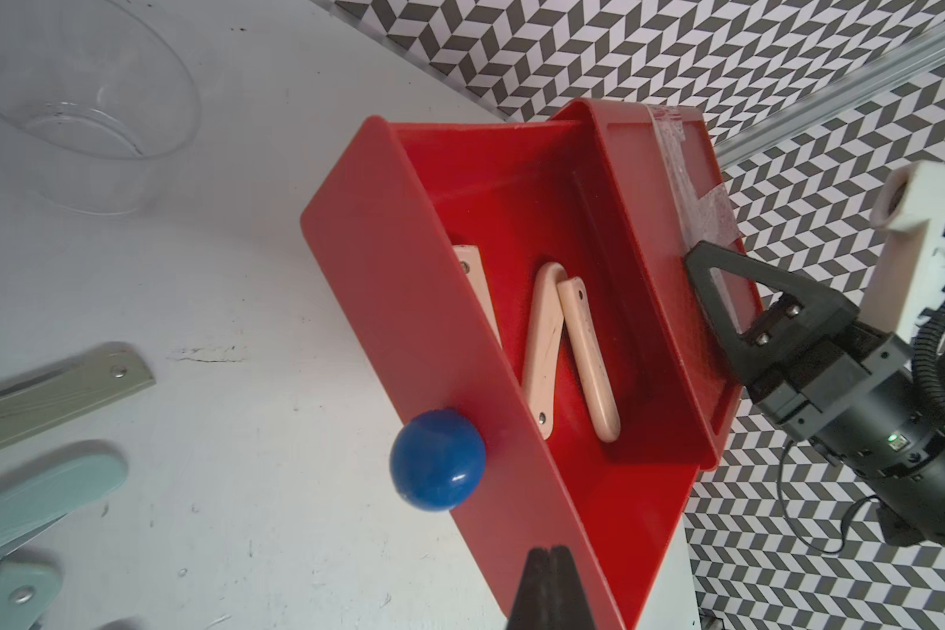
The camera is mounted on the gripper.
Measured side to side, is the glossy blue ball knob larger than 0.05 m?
No.
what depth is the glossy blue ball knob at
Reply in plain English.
The camera sees the glossy blue ball knob at a depth of 0.119 m.
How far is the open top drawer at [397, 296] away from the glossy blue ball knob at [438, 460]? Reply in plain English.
The glossy blue ball knob lies at a distance from the open top drawer of about 0.052 m.
